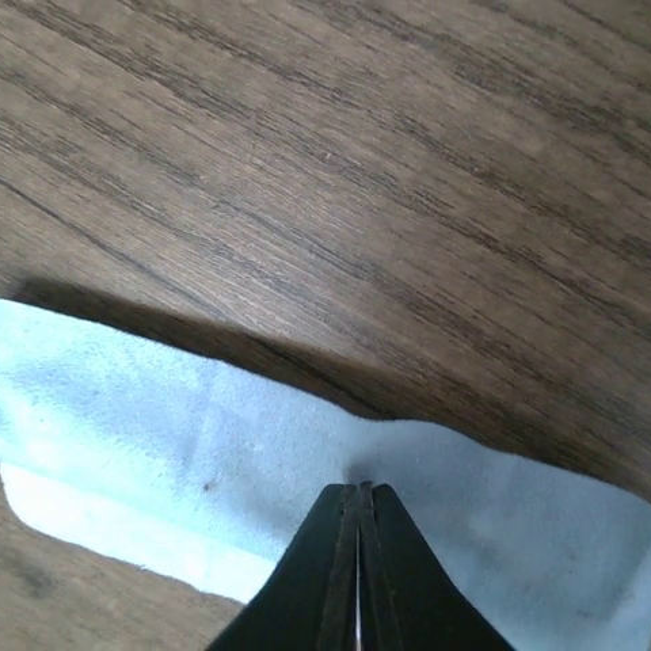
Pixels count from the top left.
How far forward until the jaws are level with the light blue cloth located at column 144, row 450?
8 mm
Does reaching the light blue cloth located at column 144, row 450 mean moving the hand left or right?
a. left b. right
a
